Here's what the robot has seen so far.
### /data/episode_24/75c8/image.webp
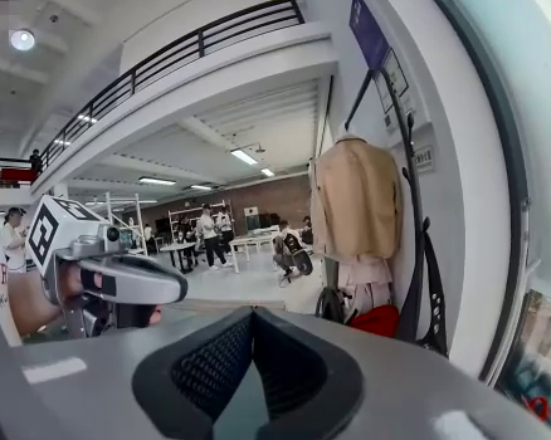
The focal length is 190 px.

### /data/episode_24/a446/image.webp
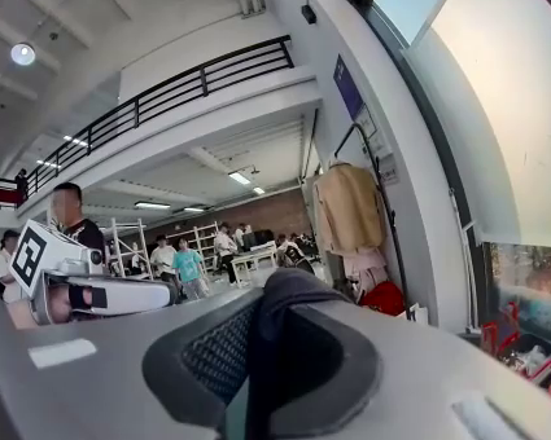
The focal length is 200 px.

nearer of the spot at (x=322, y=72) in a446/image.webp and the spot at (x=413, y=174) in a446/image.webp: The spot at (x=413, y=174) in a446/image.webp.
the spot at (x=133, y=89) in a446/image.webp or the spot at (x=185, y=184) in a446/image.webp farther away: The spot at (x=185, y=184) in a446/image.webp.
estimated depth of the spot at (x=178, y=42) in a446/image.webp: 2.61m.
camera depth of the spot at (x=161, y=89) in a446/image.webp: 2.55m.
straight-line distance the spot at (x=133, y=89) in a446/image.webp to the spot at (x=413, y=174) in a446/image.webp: 4.44m.
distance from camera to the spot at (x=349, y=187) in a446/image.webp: 1.59m.
